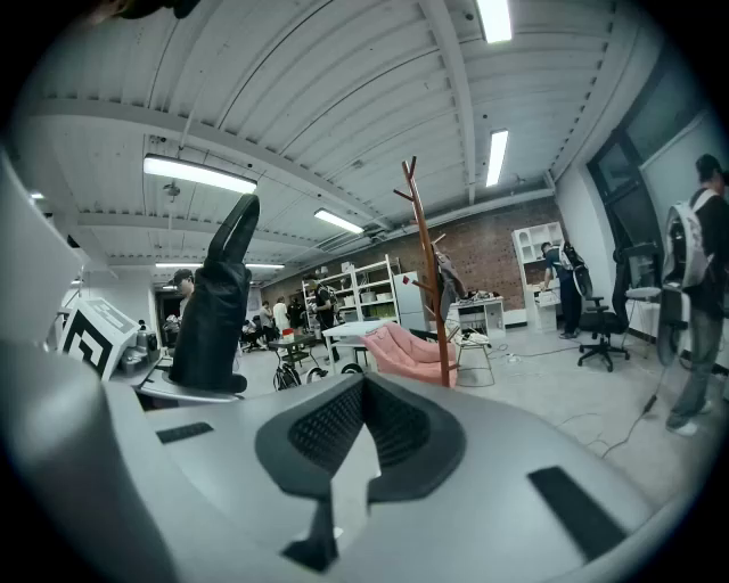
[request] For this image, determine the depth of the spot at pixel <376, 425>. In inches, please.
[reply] 3.5 inches
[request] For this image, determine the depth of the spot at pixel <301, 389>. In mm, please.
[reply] 80 millimetres
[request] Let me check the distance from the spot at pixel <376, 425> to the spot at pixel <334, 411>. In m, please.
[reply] 0.033 metres
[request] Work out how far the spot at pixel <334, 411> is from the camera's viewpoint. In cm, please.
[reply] 7.5 centimetres
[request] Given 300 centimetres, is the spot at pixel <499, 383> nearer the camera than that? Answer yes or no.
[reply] yes
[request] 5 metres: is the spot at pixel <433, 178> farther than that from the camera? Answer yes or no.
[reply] no
